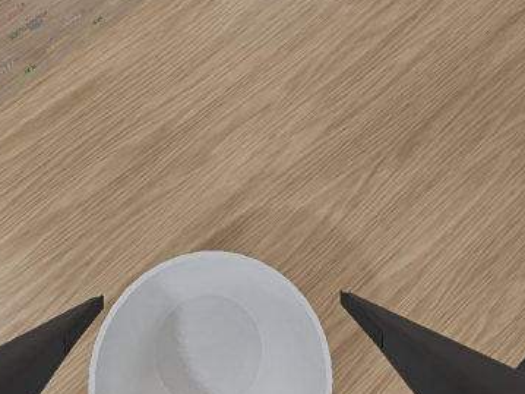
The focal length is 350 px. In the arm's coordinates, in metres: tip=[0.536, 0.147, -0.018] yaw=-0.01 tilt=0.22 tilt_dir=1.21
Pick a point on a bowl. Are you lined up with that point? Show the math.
Bowl: at (211, 365)
Spot straight below the gripper: (211, 277)
Error right in the picture ≈ 0.000 m
Error up in the picture ≈ -0.053 m
Picture right, in the arm's axes = (cos(yaw), sin(yaw)) = (cos(-0.01), sin(-0.01)) = (1.000, -0.010)
Picture up, in the arm's axes = (-sin(yaw), cos(yaw)) = (0.010, 1.000)
Move = error right × picture right + error up × picture up = 0.000 × (1.000, -0.010) + (-0.053) × (0.010, 1.000) = (-0.001, -0.053) m
Target = tip + move = (0.536, 0.147) + (-0.001, -0.053) = (0.535, 0.094) m
Length of the move = √((-0.001)² + (-0.053)²) = 0.053 m
Lined up (within 0.02 m)? 0.053 ≥ 0.02, so no
